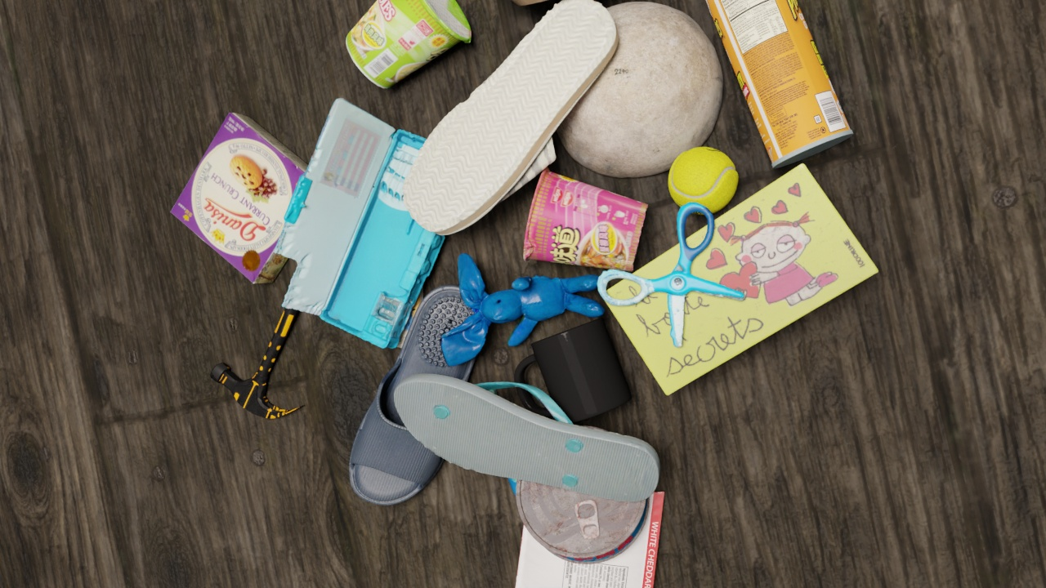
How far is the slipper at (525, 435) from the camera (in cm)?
74.1
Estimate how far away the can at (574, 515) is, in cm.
75.8
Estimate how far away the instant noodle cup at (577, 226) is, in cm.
75.3
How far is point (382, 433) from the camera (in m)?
0.763
